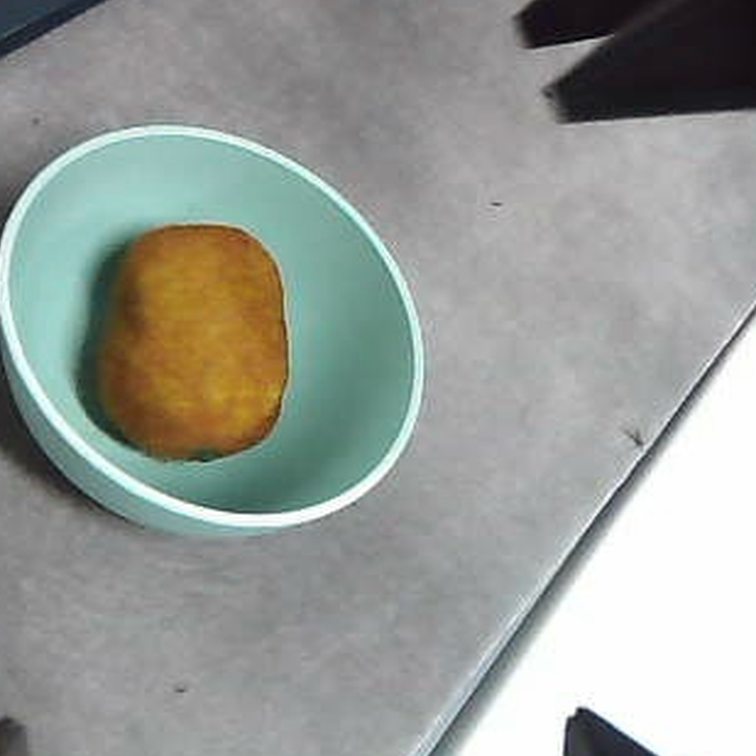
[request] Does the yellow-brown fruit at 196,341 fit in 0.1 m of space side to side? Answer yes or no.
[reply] yes
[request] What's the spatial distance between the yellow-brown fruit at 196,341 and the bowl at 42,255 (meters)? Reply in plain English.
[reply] ~0.049 m
